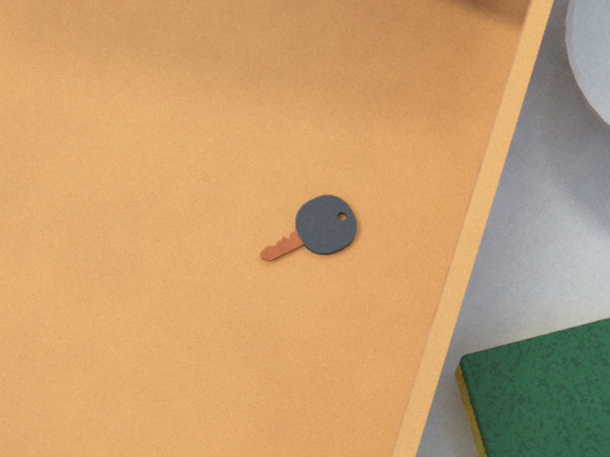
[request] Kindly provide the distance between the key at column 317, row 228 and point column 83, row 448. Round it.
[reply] approximately 6 in
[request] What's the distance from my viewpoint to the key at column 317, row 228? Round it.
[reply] approximately 27 in
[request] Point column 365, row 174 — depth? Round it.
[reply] approximately 28 in
